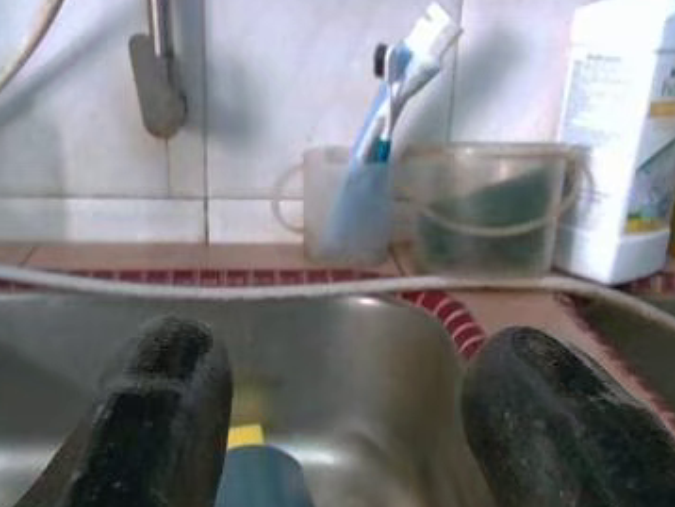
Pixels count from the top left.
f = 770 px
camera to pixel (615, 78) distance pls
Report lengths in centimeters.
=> It's 52.3 cm away.
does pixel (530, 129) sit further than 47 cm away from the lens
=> yes
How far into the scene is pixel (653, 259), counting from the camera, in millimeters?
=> Roughly 564 mm from the viewpoint.
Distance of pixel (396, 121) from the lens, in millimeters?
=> Somewhere near 545 mm.
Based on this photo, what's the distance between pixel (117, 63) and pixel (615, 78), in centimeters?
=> Just about 34.9 cm.
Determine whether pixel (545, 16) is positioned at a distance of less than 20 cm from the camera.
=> no
